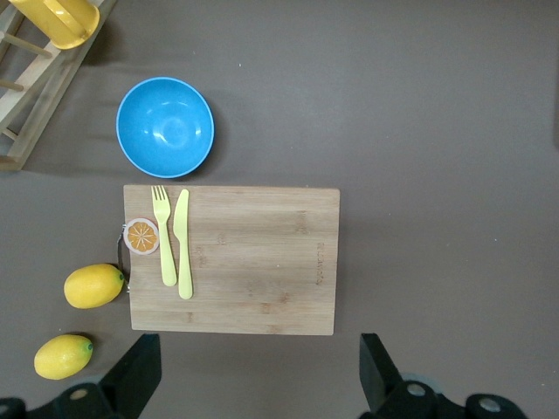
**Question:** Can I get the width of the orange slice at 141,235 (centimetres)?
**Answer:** 5.5 cm

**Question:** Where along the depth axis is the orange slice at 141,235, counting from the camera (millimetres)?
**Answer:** 520 mm

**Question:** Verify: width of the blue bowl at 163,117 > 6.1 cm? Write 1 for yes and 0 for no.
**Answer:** 1

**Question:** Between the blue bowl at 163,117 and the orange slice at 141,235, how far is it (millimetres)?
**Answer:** 182 mm

